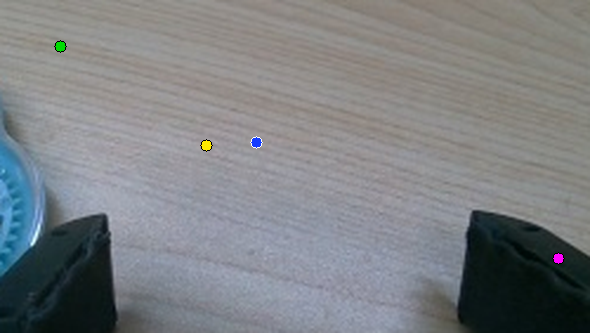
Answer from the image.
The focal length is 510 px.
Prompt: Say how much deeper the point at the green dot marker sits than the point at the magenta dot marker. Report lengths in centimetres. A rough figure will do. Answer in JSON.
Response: {"answer_cm": 7}

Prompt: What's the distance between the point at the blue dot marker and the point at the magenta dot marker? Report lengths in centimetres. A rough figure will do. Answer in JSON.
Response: {"answer_cm": 7}

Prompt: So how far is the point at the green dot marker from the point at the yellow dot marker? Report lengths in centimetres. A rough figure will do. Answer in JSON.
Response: {"answer_cm": 6}

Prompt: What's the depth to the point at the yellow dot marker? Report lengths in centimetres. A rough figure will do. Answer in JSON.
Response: {"answer_cm": 13}

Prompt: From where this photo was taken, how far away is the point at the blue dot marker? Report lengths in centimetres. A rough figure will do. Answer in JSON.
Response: {"answer_cm": 13}

